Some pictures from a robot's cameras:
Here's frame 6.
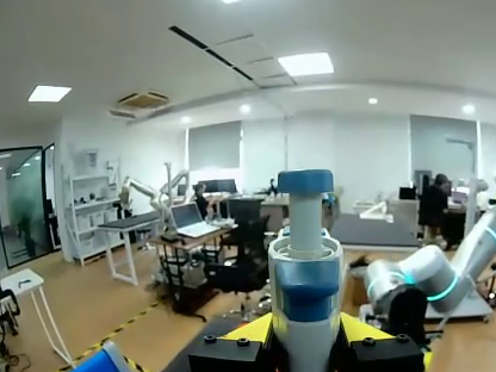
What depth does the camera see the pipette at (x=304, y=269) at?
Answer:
Around 0.07 m
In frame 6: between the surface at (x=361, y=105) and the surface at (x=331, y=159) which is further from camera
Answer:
The surface at (x=331, y=159)
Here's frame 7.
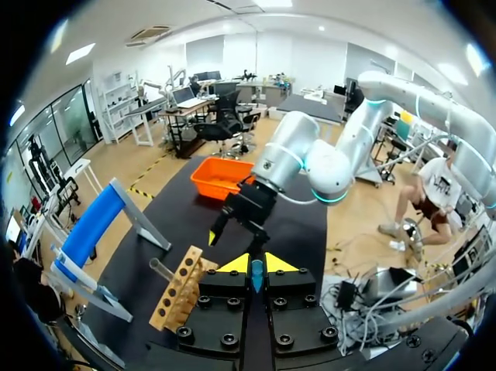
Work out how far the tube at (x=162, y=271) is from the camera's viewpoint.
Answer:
Around 0.24 m
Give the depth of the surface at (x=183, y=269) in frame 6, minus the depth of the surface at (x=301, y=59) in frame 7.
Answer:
-0.75 m
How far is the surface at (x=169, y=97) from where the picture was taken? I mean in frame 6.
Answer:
Around 4.03 m
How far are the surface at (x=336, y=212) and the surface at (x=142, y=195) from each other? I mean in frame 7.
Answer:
Around 2.23 m
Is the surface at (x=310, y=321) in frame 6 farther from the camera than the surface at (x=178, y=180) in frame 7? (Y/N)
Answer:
N
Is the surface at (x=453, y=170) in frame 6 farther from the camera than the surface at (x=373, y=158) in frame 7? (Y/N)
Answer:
Y
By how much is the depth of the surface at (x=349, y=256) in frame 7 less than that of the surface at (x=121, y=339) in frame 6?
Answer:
0.51 m
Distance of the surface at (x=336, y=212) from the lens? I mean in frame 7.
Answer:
Around 1.57 m
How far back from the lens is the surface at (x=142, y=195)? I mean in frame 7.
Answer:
Around 1.67 m
